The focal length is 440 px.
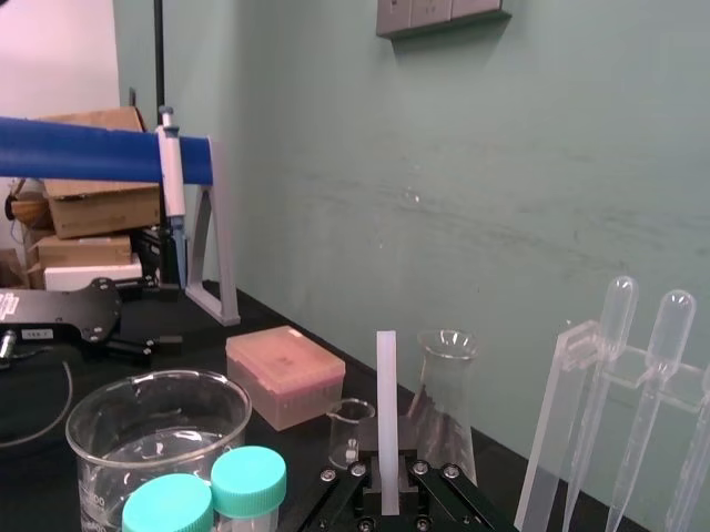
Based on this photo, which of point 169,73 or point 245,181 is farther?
point 169,73

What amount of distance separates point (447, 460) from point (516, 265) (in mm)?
463

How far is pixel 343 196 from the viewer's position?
39.50 inches

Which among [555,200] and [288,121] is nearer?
[555,200]

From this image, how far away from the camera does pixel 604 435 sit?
0.60m

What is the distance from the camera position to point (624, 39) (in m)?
0.55

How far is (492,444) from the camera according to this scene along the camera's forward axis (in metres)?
0.44

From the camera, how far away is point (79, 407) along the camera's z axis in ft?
0.78

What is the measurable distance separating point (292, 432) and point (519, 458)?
0.736 ft

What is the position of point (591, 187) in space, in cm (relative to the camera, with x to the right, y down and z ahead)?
(32.0, -11.8, 59.8)

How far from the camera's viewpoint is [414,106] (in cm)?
81.8

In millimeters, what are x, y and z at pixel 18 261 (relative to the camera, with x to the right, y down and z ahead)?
(-1639, -58, 2078)

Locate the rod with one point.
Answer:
[386, 409]

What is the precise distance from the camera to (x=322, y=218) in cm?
107.3

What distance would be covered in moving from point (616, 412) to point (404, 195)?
0.51 meters

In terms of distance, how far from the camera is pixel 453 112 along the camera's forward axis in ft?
2.48

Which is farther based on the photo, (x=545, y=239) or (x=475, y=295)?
(x=475, y=295)

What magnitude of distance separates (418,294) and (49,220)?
183.5cm
